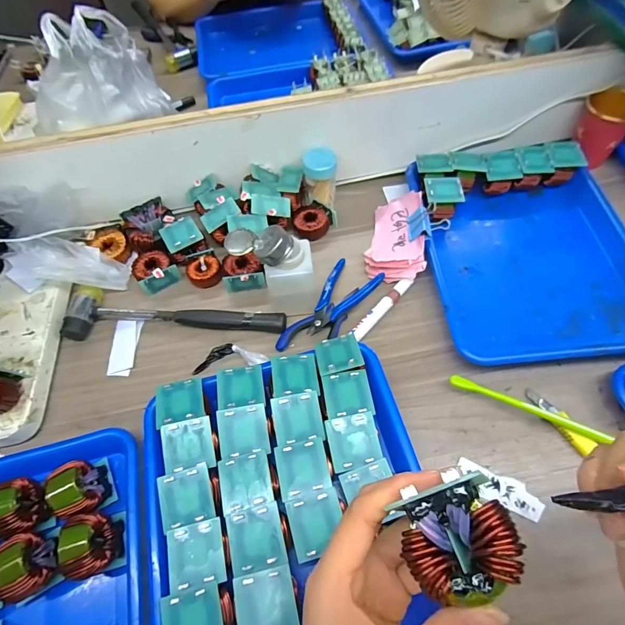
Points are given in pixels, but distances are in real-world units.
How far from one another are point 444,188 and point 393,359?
0.24 meters

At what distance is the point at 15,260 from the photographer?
502 millimetres

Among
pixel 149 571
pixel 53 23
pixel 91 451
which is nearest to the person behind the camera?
pixel 149 571

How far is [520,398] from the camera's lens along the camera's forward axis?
0.40 meters

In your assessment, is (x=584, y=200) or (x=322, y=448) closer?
(x=322, y=448)

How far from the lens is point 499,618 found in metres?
0.14

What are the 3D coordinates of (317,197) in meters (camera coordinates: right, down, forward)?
(0.007, -0.161, 0.548)

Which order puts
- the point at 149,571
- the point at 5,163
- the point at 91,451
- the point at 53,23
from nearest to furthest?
the point at 149,571 → the point at 91,451 → the point at 5,163 → the point at 53,23

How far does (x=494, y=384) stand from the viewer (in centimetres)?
41.1

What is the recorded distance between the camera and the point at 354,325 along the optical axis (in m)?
0.45

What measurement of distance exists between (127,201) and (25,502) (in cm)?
37.4

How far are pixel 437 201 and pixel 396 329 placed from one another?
7.18 inches

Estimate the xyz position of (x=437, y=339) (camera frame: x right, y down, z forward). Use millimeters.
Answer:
(148, 33, 446)

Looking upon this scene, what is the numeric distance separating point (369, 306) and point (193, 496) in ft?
0.91

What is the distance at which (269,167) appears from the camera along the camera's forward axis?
546 millimetres

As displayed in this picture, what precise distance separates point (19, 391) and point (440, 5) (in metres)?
0.75

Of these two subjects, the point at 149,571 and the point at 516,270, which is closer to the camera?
the point at 149,571

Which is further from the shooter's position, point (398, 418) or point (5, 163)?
point (5, 163)

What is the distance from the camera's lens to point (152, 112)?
1.961ft

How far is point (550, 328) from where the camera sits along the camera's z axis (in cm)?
44.2

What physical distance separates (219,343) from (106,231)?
0.24 metres

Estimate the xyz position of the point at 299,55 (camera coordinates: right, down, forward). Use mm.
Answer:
(-27, -548, 843)

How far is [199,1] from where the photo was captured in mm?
848
